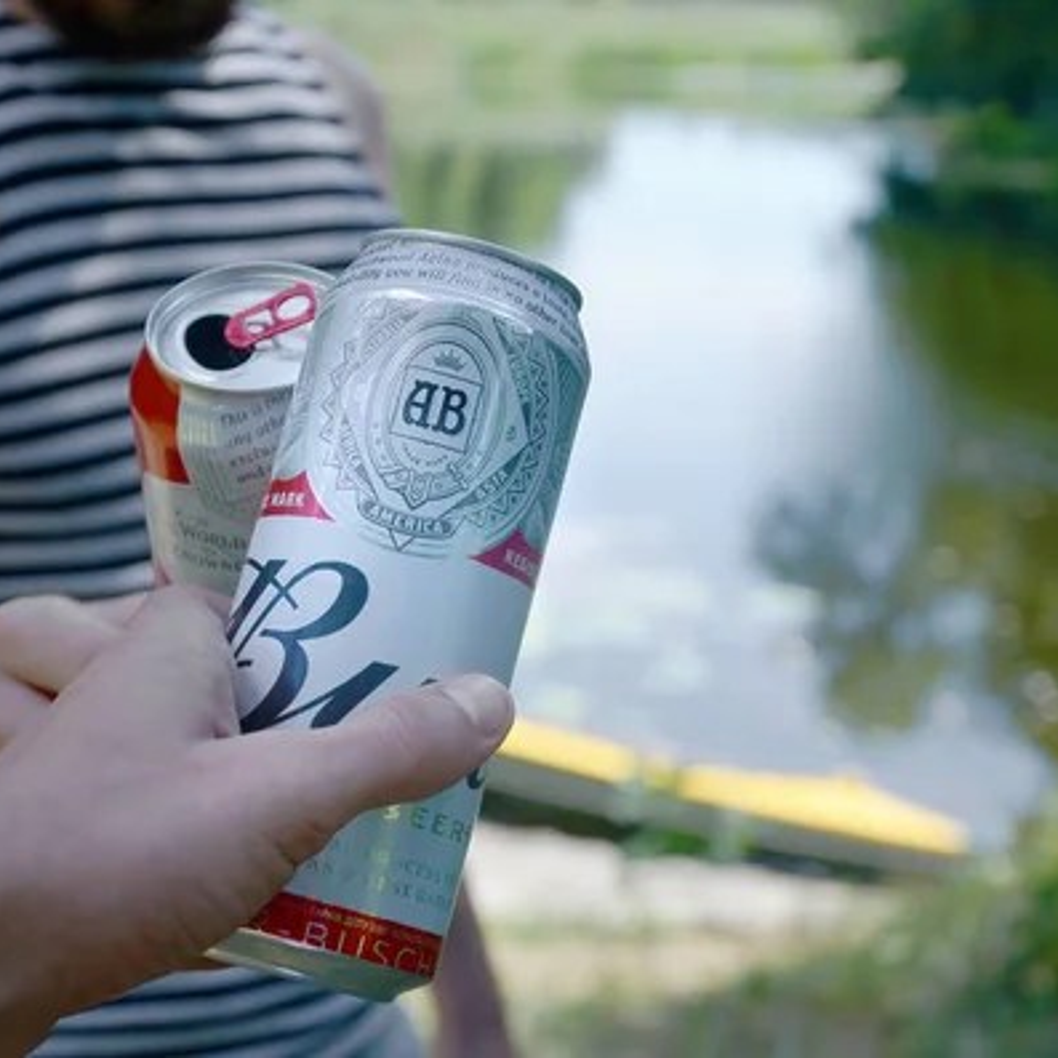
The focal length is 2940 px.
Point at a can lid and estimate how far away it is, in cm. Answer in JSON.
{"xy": [225, 331], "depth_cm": 75.9}
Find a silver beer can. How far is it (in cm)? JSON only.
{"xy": [401, 566], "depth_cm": 69.4}
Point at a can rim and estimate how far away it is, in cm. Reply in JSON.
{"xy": [483, 249], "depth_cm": 72.8}
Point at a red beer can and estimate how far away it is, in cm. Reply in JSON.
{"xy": [217, 411], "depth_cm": 73.5}
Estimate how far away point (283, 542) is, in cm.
69.9
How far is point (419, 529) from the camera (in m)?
0.696
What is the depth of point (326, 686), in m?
0.687
